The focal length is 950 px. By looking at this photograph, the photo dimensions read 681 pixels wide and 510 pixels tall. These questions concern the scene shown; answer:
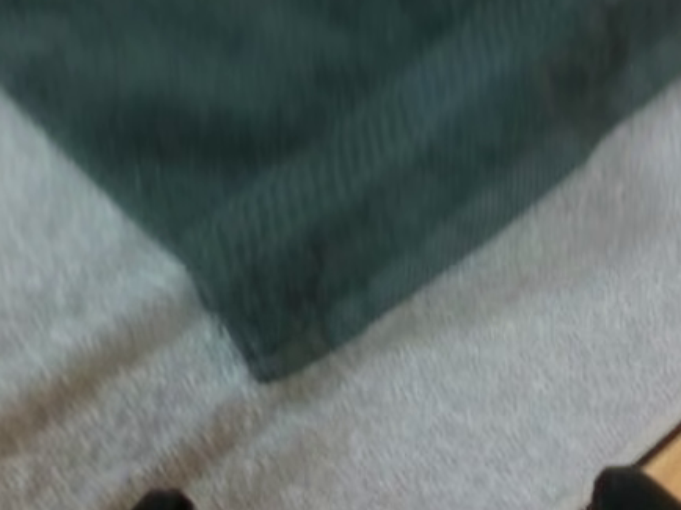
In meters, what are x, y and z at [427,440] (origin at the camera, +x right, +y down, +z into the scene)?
(0.031, 0.066, 0.341)

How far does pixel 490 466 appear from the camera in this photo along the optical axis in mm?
342

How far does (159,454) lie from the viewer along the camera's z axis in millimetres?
332

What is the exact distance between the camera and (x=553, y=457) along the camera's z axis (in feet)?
1.132

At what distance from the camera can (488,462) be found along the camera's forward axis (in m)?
0.342

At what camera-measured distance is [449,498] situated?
0.339 meters

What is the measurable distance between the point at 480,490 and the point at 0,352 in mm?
174

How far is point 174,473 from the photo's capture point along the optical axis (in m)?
0.332

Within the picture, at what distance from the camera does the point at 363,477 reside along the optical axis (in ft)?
1.105

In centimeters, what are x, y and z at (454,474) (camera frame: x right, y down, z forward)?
(4.0, 7.8, 34.0)

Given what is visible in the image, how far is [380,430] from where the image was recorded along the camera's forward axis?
1.115 ft

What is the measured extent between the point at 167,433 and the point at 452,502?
10.3 cm

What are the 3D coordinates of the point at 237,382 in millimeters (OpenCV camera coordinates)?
(-36, 45, 338)

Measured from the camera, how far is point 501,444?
0.343 m
